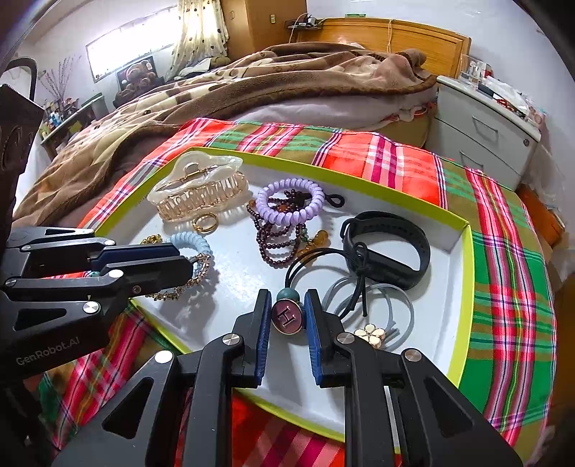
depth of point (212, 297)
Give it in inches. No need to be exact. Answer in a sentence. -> The camera sees point (212, 297) at a depth of 5 in.
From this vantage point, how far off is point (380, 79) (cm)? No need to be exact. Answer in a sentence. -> Along the camera's viewing axis, point (380, 79) is 52 cm out.
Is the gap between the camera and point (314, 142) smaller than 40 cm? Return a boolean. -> true
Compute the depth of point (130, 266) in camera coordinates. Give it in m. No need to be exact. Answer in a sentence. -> From the viewpoint of this photo, point (130, 266) is 0.09 m away.
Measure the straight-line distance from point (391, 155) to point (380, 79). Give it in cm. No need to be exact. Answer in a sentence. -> The real-world distance between point (391, 155) and point (380, 79) is approximately 55 cm.
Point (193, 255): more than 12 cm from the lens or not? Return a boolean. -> true
